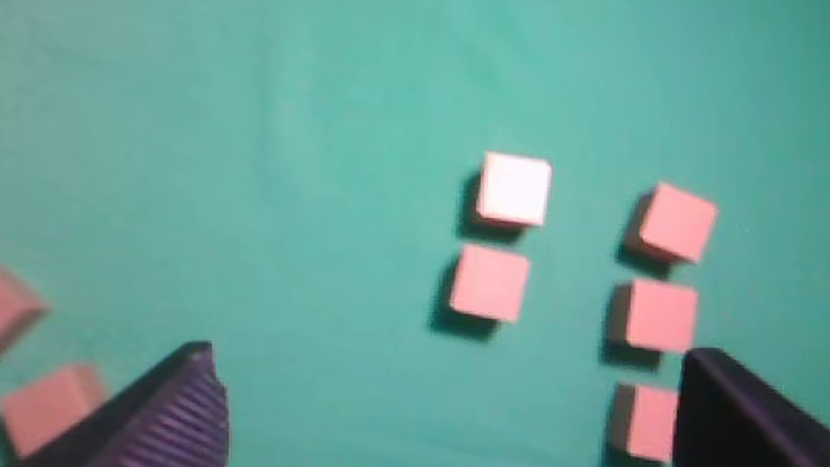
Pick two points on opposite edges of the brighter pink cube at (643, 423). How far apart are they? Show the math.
Real span ≈ 3.0 cm
Opposite edges: (639, 456), (648, 387)
Span in pixels = √((648 − 639)² + (456 − 387)²) = 70 px
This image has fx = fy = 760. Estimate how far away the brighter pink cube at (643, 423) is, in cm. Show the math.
Depth = focal length × real span ÷ span in pixels = 760 × 3.0 ÷ 70 = 32.6 cm
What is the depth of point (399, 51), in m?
0.40
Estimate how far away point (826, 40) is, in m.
0.43
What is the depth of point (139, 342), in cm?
34.9
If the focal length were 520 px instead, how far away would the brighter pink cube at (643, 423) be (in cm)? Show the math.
Depth = focal length × real span ÷ span in pixels = 520 × 3.0 ÷ 70 = 22.3 cm
